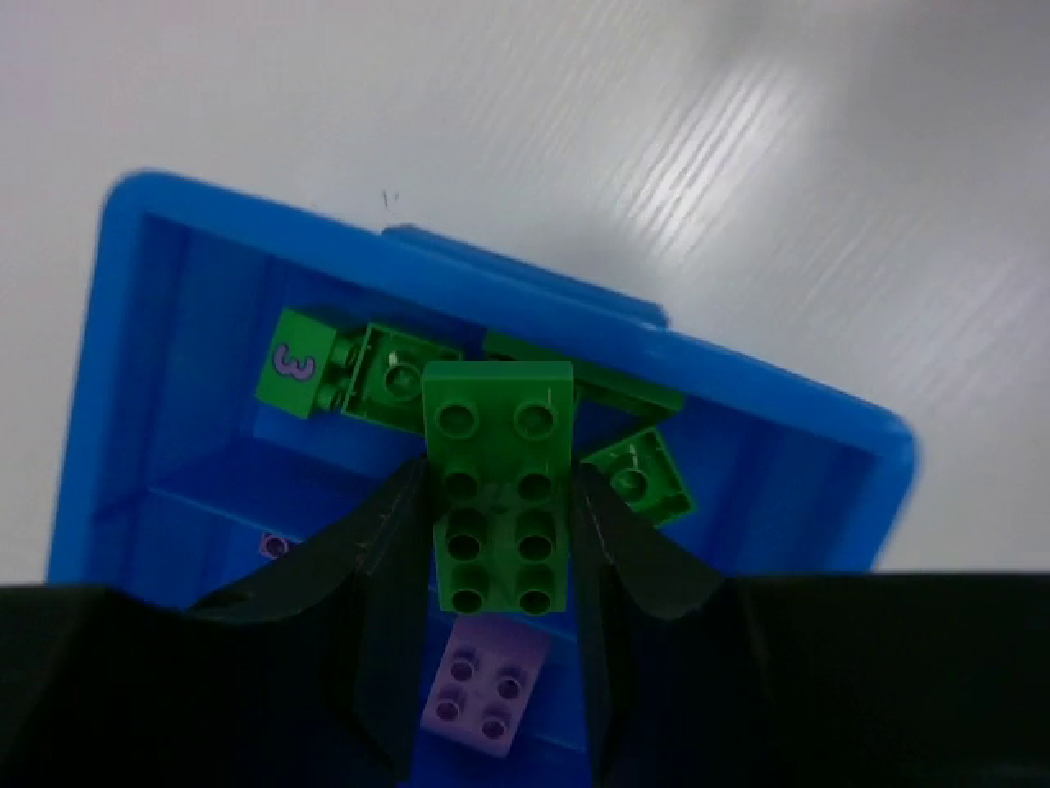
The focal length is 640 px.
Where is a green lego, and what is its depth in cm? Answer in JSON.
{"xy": [640, 468], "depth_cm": 20.3}
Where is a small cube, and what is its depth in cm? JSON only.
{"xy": [494, 657], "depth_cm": 20.8}
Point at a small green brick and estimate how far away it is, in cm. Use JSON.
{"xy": [384, 398], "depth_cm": 21.5}
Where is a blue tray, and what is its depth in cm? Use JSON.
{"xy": [184, 468], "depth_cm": 19.6}
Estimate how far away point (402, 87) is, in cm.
21.6
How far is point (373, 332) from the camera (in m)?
0.21
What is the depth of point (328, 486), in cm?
22.4
